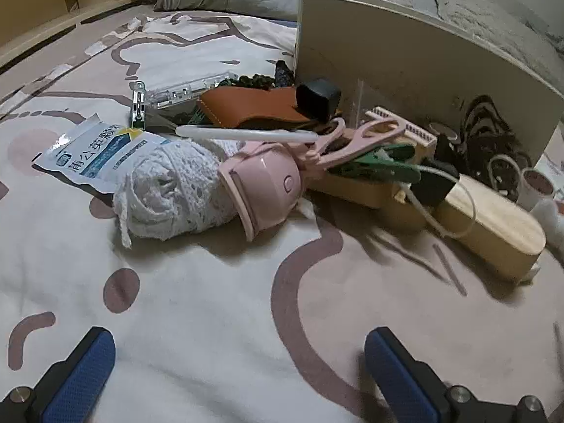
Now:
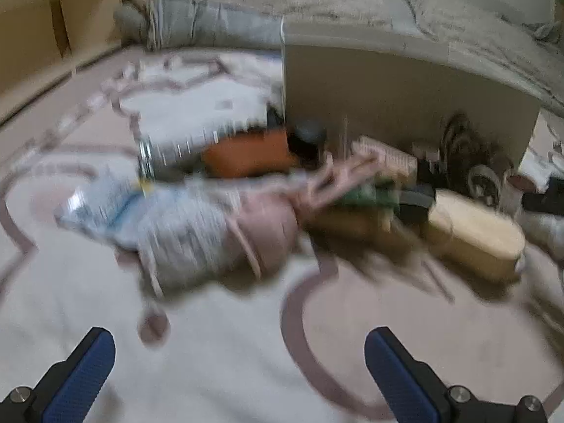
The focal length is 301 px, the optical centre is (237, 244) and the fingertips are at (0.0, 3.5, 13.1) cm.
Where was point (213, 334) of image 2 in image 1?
[190, 303]
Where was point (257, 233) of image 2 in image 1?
[253, 190]
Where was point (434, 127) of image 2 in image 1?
[454, 110]
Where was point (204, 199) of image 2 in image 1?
[196, 149]
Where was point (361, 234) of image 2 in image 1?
[371, 204]
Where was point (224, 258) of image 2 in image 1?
[211, 215]
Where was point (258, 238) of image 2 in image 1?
[254, 196]
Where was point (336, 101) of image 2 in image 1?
[352, 68]
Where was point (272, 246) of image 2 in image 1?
[269, 205]
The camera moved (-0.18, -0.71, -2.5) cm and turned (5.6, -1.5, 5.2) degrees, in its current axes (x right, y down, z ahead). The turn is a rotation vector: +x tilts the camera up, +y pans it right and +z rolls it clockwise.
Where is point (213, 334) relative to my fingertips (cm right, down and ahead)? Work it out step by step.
Same point in image 1: (190, 303)
Lens distortion: small
With the camera's turn undone = (190, 303) rotated by (-5.6, 1.5, -5.2) degrees = (204, 338)
Shift in x = 204 - 213 = -9 px, too small to triangulate
Depth by eye ≈ 14.8 cm
Right of the camera ≈ -1.2 cm
Down from the camera ≈ 4.6 cm
Offset = (right, down, depth) - fingertips = (-1.2, 4.6, 14.8) - (0.0, 3.5, 13.1) = (-1.2, 1.1, 1.7) cm
If I closed now, would that point be between the fingertips? maybe
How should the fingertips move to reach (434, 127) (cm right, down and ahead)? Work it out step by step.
Same point in image 1: (454, 110)
Lens distortion: too large to triangulate
Depth by eye ≈ 23.3 cm
Right of the camera ≈ 19.4 cm
Down from the camera ≈ -11.5 cm
Offset = (right, down, depth) - fingertips = (19.4, -11.5, 23.3) - (0.0, 3.5, 13.1) = (19.4, -15.0, 10.2) cm
If I closed now, would that point be between the fingertips? no
